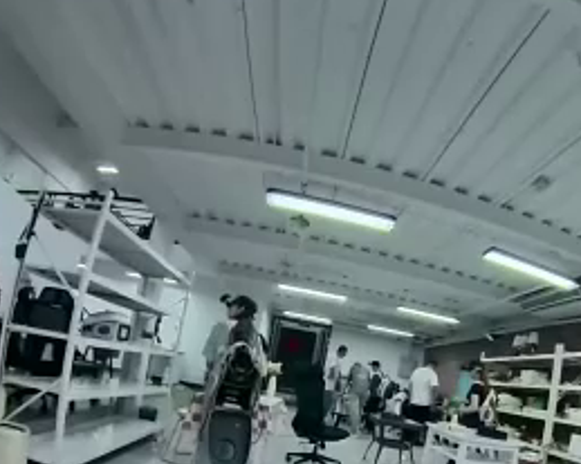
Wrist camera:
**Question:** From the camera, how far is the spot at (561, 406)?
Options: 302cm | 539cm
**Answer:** 302cm

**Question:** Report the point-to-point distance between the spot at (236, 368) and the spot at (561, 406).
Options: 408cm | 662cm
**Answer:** 408cm

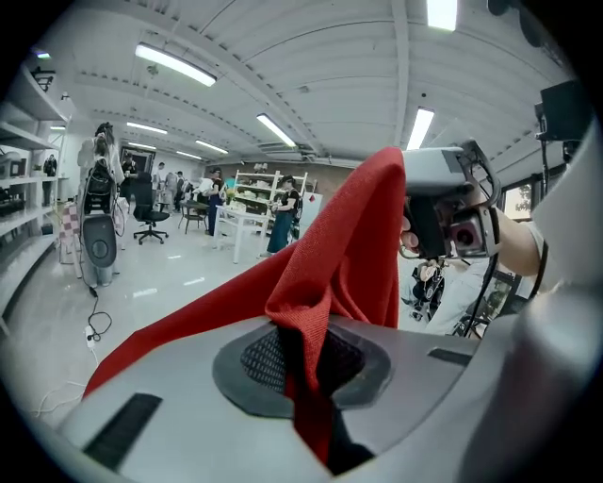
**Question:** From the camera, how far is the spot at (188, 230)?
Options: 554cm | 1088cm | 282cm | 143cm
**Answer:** 282cm

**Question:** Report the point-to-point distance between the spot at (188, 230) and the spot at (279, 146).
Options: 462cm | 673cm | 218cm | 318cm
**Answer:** 318cm

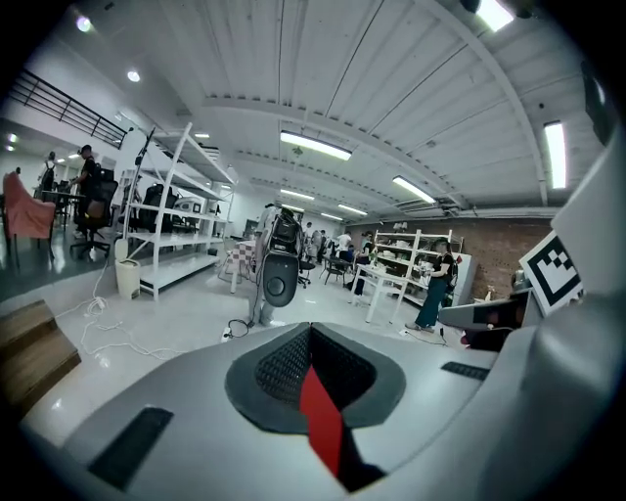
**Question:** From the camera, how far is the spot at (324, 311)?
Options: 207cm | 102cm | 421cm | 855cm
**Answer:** 207cm

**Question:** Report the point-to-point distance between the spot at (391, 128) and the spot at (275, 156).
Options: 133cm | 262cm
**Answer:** 262cm

